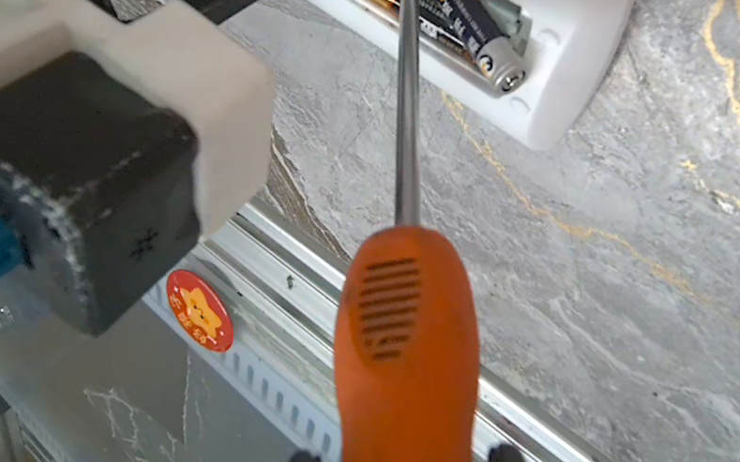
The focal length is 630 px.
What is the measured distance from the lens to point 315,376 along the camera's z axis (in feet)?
1.06

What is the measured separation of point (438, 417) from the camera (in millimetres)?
86

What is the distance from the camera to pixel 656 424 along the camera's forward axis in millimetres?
212

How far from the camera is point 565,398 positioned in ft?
0.76

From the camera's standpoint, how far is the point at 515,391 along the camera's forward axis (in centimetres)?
24.6

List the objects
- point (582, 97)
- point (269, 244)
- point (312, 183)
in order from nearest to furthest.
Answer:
point (582, 97) < point (312, 183) < point (269, 244)

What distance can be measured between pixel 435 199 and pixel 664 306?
0.262 ft

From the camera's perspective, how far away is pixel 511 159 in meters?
0.20

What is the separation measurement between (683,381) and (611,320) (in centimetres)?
2.6

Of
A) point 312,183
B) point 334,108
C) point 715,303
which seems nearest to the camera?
point 715,303

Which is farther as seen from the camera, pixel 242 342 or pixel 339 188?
pixel 242 342

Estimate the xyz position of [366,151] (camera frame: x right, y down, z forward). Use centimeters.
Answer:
(-0.2, -2.9, 23.3)

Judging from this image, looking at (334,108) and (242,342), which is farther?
(242,342)

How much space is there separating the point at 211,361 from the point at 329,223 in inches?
6.22

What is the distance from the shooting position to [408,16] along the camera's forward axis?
150 millimetres

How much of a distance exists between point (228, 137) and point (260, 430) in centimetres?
30.5

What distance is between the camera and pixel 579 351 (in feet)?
0.71

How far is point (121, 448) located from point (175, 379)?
173 mm

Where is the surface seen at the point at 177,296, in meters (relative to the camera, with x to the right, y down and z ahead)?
(-0.104, 0.031, 0.355)

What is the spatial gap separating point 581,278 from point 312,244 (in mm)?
122

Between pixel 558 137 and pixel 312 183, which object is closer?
pixel 558 137

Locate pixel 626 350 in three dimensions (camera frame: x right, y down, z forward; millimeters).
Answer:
(82, 35, 206)

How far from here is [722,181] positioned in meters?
0.16
